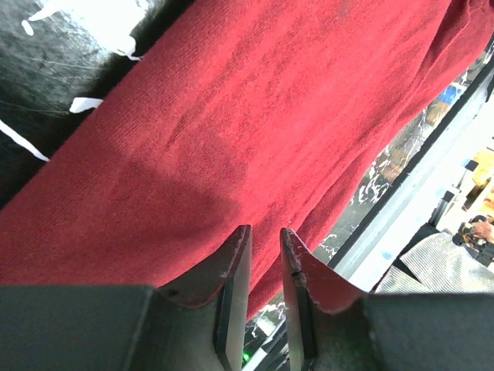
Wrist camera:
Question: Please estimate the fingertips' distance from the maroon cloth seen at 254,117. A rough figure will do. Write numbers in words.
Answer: Five centimetres.

